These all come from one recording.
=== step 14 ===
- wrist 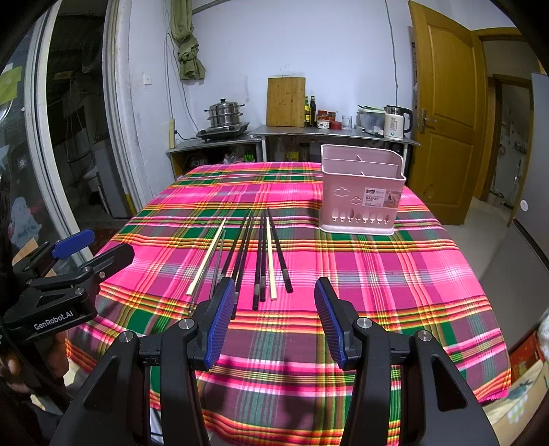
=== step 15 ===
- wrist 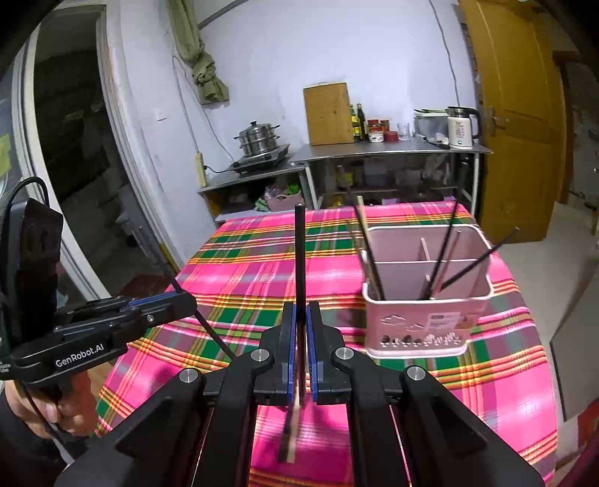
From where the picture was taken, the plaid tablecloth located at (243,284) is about 0.46 m away.
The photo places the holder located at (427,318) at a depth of 0.21 m.
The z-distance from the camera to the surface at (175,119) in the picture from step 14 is 1.39 m.
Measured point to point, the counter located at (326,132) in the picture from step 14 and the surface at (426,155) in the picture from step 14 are 0.83 m apart.
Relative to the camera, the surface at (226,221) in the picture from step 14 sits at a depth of 0.43 m.
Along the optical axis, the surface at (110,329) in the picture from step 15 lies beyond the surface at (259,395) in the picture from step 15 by 0.02 m.
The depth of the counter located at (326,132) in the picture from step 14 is 1.31 m.
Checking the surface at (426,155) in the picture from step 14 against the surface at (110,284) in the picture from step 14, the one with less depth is the surface at (110,284) in the picture from step 14.
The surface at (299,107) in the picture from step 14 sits 1.49 m from the camera.
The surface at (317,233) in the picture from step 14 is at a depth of 0.37 m.
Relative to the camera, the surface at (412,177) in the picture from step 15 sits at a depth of 1.38 m.
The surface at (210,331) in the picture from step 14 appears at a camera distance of 0.07 m.
